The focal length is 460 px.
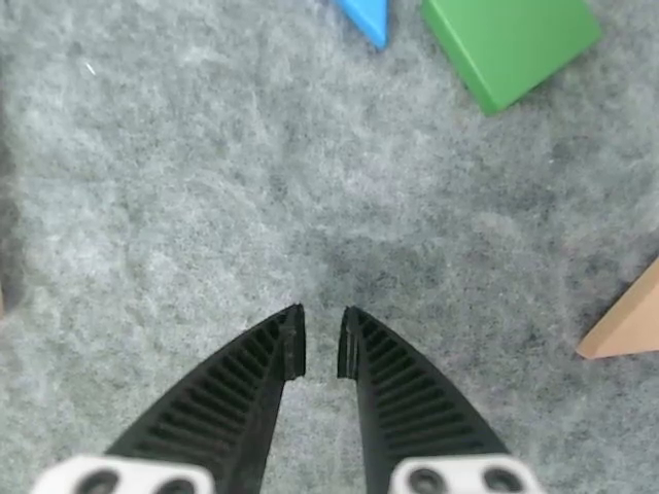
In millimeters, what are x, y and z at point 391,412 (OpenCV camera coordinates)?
(10, 32, 91)

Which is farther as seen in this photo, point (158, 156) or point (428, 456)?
point (158, 156)

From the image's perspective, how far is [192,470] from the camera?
0.07m

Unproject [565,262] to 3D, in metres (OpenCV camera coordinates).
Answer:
(0.068, 0.005, 0.140)

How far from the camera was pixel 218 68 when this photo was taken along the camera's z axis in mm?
126

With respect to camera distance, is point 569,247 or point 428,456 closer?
point 428,456

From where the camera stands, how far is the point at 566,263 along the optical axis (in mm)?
140

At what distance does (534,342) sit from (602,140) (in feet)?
0.21

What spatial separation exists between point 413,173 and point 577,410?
0.09 meters

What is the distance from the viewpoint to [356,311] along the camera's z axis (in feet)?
0.41

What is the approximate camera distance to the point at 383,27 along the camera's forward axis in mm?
119

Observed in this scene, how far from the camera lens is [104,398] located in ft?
0.45

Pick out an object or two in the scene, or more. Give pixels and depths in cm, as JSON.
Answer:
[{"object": "tan wooden triangle", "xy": [628, 319], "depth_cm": 13.5}]

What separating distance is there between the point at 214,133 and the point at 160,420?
77 millimetres

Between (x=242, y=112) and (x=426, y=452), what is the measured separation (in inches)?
3.78

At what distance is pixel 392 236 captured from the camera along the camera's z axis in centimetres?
13.6

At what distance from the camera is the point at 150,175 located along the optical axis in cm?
12.9
